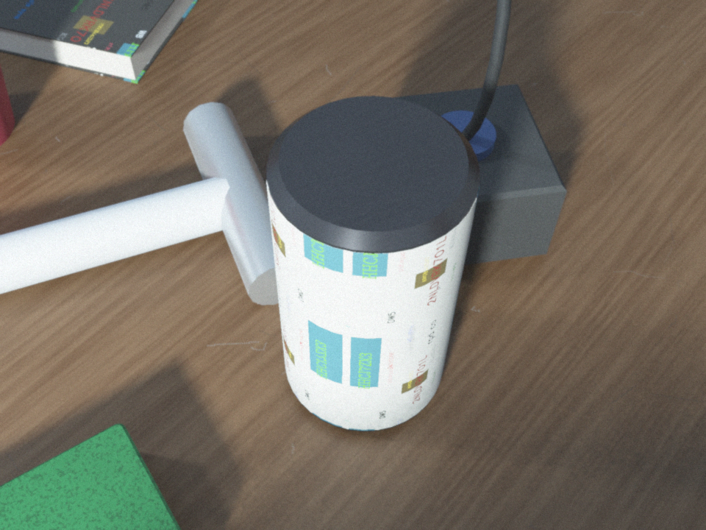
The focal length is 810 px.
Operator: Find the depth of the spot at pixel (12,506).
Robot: roughly 11.0 inches
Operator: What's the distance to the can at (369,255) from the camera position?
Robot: roughly 9.1 inches
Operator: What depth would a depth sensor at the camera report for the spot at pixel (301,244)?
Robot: roughly 9.4 inches
